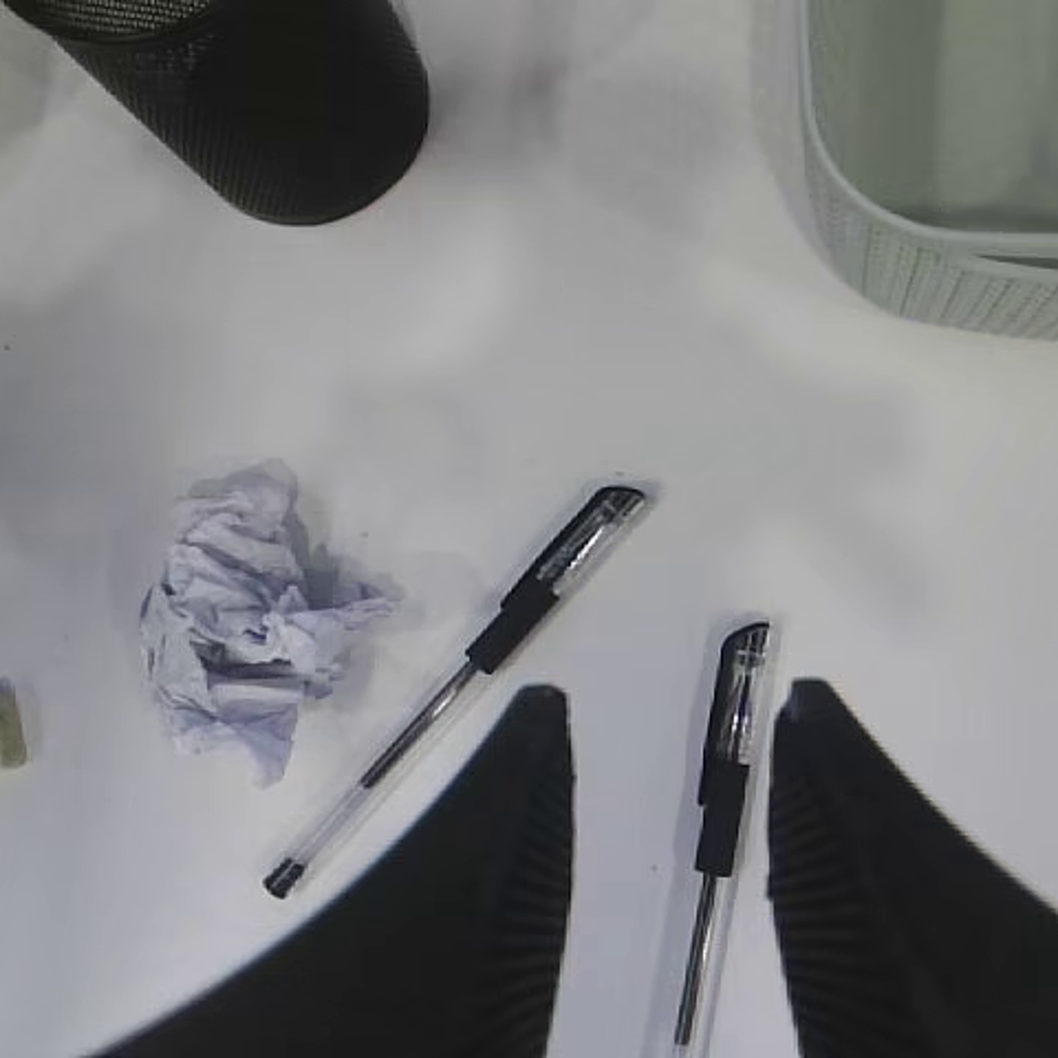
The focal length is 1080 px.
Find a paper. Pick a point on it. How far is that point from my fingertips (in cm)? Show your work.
Where the fingertips would meet: at (662, 715), depth ≈ 12.1 cm
Paper: at (239, 638), depth ≈ 28.3 cm
Ahead = object depth - fingertip depth = 28.3 - 12.1 = 16.2 cm
Right of the fingertips ≈ -11.1 cm
Down from the fingertips ≈ 1.4 cm
Total distance = sqrt(ahead^2 + right^2 + down^2) = sqrt(16.2^2 + (-11.1)^2 + 1.4^2) = 19.7 cm
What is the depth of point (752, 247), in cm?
33.0
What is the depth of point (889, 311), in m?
0.312
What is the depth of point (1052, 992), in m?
0.065
